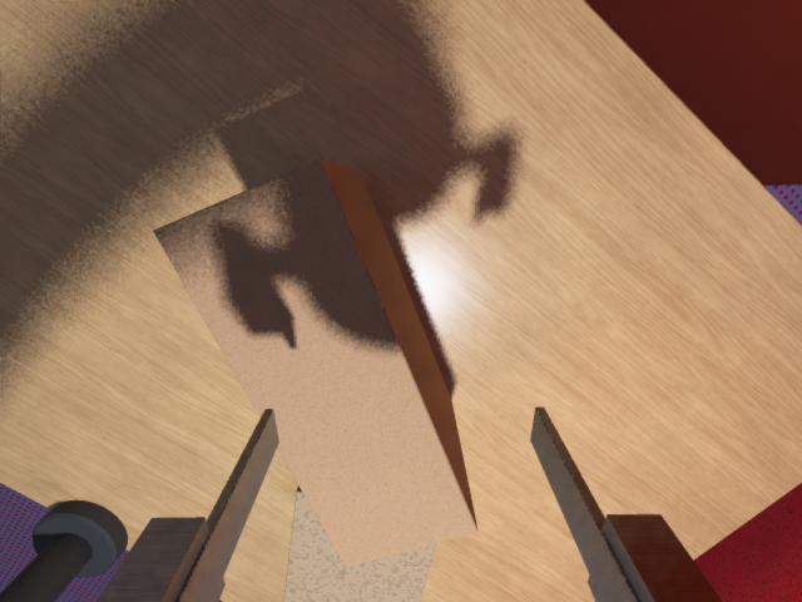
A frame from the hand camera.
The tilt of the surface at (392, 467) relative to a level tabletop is 0°.
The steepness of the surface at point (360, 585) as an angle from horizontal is 0°.
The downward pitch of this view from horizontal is 73°.
